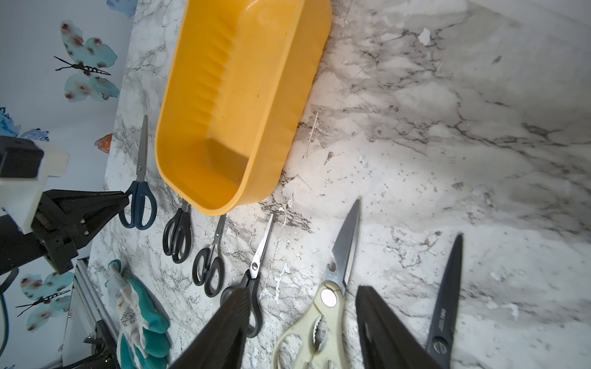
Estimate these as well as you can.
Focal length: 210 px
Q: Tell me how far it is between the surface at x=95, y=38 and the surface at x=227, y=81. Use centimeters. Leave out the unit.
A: 44.5
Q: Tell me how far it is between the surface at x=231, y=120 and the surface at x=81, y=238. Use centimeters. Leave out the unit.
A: 23.1
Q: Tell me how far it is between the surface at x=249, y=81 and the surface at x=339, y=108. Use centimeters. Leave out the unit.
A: 12.9
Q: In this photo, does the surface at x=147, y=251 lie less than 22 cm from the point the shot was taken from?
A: no
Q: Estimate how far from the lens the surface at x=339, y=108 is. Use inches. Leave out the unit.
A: 8.0
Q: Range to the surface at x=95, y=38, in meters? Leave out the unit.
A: 0.464
